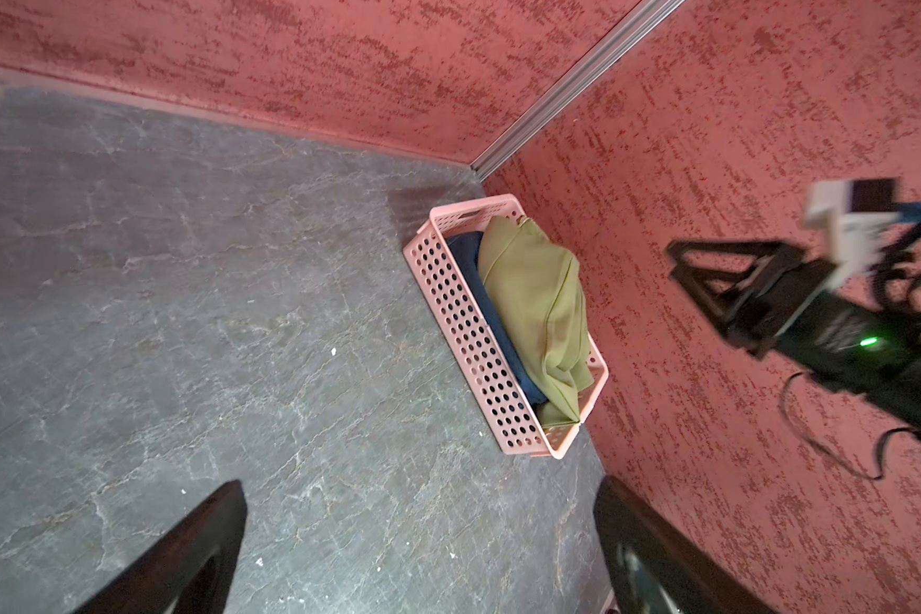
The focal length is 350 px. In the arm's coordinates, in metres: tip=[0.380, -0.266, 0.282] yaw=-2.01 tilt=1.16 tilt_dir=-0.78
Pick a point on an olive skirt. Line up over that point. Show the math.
Olive skirt: pixel (535, 310)
Spot straight below the gripper: (206, 525)
Offset right in the image ≈ 0.281 m
Offset up in the image ≈ 0.217 m
Image right, in the arm's axes = (cos(yaw), sin(yaw)) = (cos(-2.01), sin(-2.01)) = (-0.425, -0.905)
Image up, in the arm's axes = (-sin(yaw), cos(yaw)) = (0.905, -0.425)
Move = offset right × image right + offset up × image up = 0.281 × (-0.425, -0.905) + 0.217 × (0.905, -0.425) = (0.077, -0.347) m
Target = tip + move = (0.380, -0.266) + (0.077, -0.347) = (0.457, -0.613) m
Distance to move = √(0.077² + (-0.347)²) = 0.355 m
Lined up before moving (within 0.02 m)? 0.355 ≥ 0.02, so no
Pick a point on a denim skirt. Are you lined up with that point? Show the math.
Denim skirt: pixel (464, 250)
Spot straight below the gripper: (206, 525)
Offset right in the image ≈ 0.218 m
Offset up in the image ≈ 0.310 m
Image right, in the arm's axes = (cos(yaw), sin(yaw)) = (cos(-2.01), sin(-2.01)) = (-0.425, -0.905)
Image up, in the arm's axes = (-sin(yaw), cos(yaw)) = (0.905, -0.425)
Move = offset right × image right + offset up × image up = 0.218 × (-0.425, -0.905) + 0.310 × (0.905, -0.425) = (0.188, -0.329) m
Target = tip + move = (0.380, -0.266) + (0.188, -0.329) = (0.568, -0.595) m
Distance to move = √(0.188² + (-0.329)²) = 0.379 m
Lined up (within 0.02 m)? 0.379 ≥ 0.02, so no
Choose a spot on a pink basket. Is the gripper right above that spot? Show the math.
Pink basket: pixel (464, 333)
Spot straight below the gripper: (206, 525)
Offset right in the image ≈ 0.247 m
Offset up in the image ≈ 0.214 m
Image right, in the arm's axes = (cos(yaw), sin(yaw)) = (cos(-2.01), sin(-2.01)) = (-0.425, -0.905)
Image up, in the arm's axes = (-sin(yaw), cos(yaw)) = (0.905, -0.425)
Move = offset right × image right + offset up × image up = 0.247 × (-0.425, -0.905) + 0.214 × (0.905, -0.425) = (0.089, -0.314) m
Target = tip + move = (0.380, -0.266) + (0.089, -0.314) = (0.469, -0.580) m
Distance to move = √(0.089² + (-0.314)²) = 0.326 m
Lined up (within 0.02 m)? 0.326 ≥ 0.02, so no
